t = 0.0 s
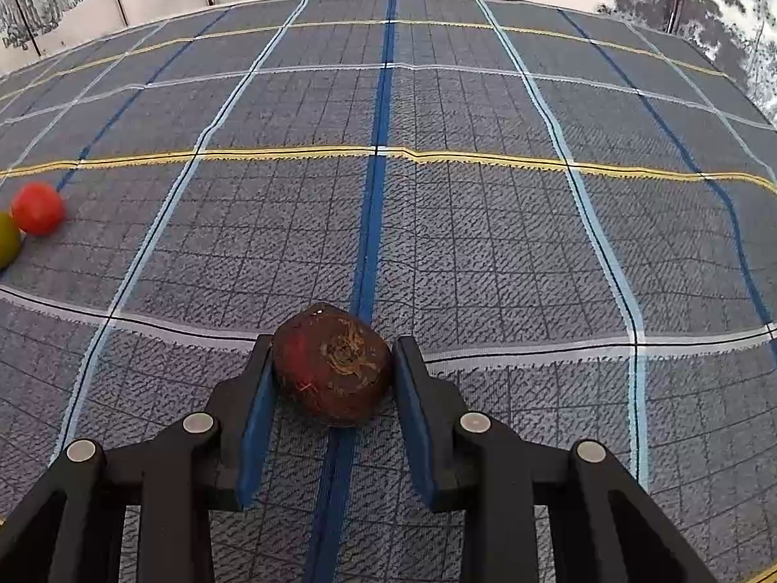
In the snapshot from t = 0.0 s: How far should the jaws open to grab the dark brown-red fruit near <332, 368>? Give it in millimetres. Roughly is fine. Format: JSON {"value_mm": 35}
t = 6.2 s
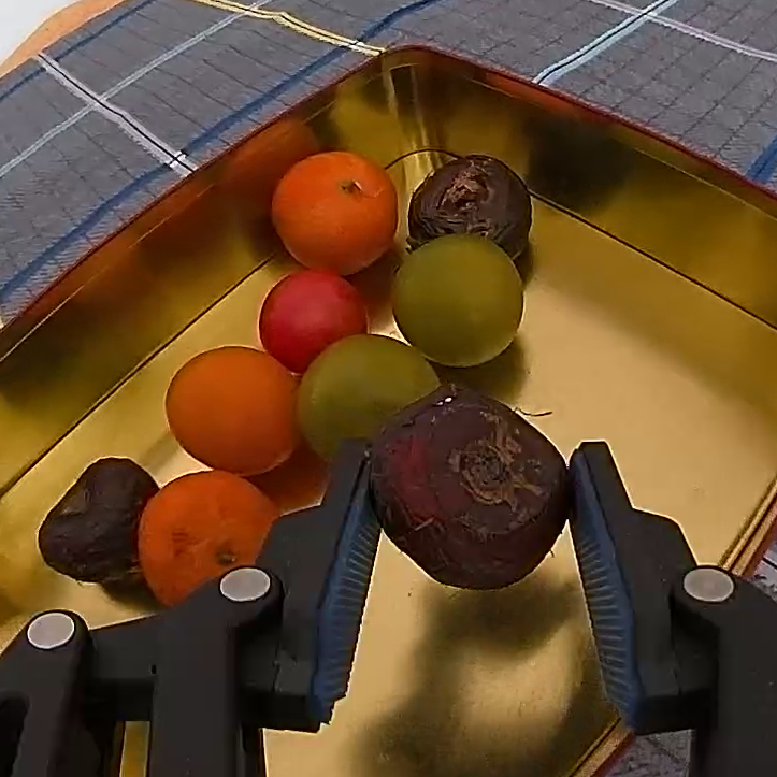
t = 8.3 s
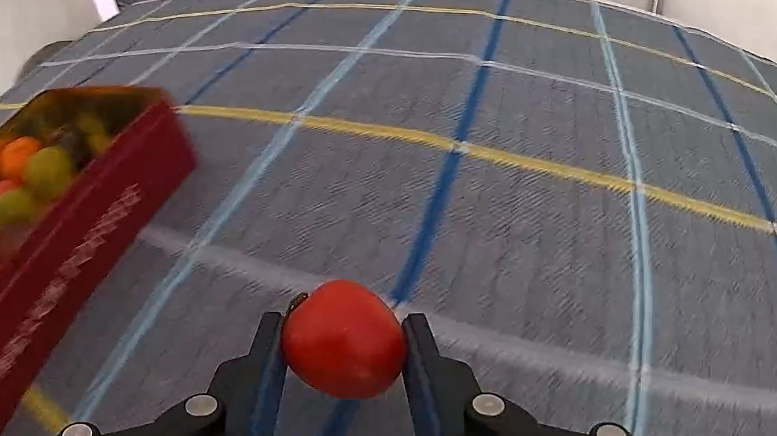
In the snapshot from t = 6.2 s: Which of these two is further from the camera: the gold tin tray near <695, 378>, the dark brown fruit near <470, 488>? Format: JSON {"value": "gold tin tray"}
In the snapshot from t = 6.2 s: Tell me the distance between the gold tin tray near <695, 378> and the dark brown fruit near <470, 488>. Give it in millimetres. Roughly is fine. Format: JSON {"value_mm": 102}
